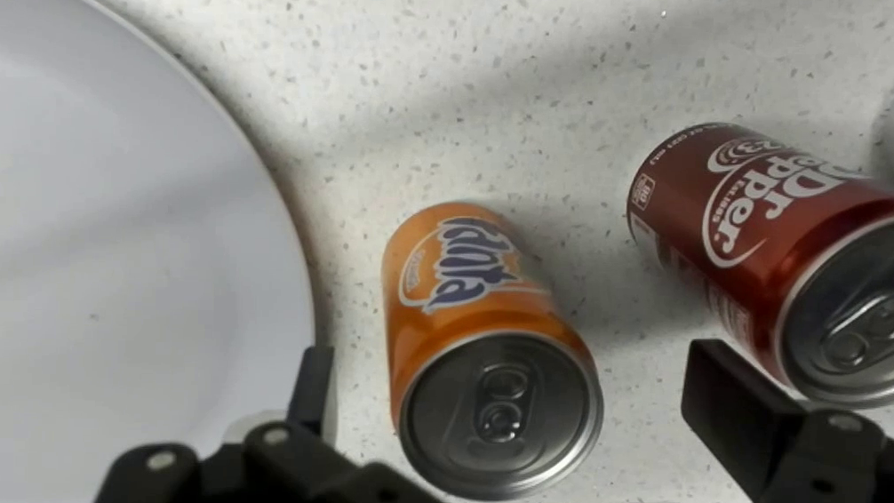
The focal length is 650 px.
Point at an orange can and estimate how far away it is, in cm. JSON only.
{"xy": [495, 384], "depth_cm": 16.5}
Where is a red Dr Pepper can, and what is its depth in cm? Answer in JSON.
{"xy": [811, 248], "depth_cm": 15.7}
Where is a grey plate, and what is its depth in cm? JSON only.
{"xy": [65, 297], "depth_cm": 25.7}
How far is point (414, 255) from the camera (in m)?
0.216
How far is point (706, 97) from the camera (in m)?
0.237
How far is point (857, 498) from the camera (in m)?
0.087
